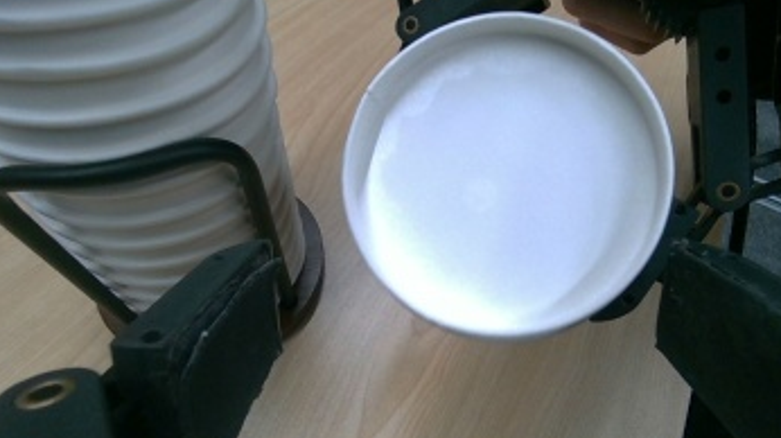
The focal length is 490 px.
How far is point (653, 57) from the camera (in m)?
0.384
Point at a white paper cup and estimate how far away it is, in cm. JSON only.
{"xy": [509, 152], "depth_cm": 10.1}
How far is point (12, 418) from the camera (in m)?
0.056
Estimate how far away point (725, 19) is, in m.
0.115
